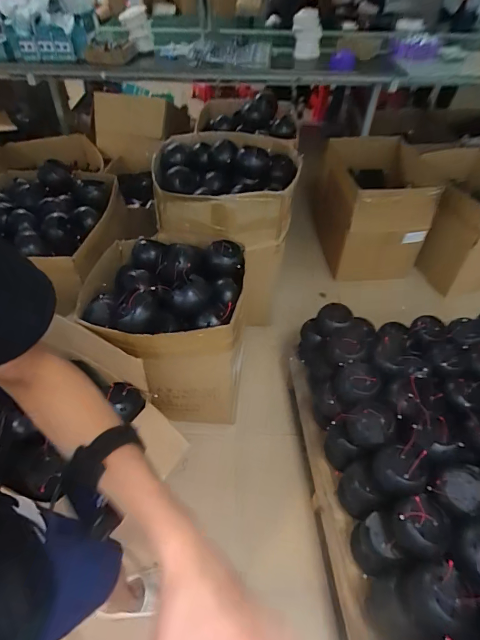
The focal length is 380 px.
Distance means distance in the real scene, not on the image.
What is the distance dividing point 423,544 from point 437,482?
15.1cm

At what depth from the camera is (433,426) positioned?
103.2 cm

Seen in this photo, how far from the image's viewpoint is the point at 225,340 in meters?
1.11

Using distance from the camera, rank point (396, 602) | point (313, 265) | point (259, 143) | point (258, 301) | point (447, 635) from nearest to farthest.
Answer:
point (447, 635)
point (396, 602)
point (259, 143)
point (258, 301)
point (313, 265)

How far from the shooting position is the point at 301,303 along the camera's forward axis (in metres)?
1.93

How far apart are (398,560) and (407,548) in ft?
0.13

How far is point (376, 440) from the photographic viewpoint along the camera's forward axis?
102.5 centimetres

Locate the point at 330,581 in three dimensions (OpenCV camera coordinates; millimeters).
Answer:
(258, 746, 1092)

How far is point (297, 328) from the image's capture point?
1.64m

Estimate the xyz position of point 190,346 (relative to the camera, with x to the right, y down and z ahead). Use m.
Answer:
(-0.140, 0.074, 1.076)

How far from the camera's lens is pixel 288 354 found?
1.61 m

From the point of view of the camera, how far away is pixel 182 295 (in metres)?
1.07

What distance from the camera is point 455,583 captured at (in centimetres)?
79.3

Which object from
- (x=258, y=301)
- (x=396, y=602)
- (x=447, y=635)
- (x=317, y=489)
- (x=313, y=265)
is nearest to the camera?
(x=447, y=635)

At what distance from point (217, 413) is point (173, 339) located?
0.44m

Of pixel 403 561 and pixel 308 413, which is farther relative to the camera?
pixel 308 413

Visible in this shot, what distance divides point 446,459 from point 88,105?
2.66 m

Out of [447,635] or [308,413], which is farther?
[308,413]

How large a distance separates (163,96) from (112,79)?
49.1 centimetres

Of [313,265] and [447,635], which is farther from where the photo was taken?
[313,265]

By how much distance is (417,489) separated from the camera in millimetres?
944

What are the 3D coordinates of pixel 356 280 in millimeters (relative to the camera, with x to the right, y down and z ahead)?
(629, -211, 2057)

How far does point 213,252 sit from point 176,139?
0.67 m
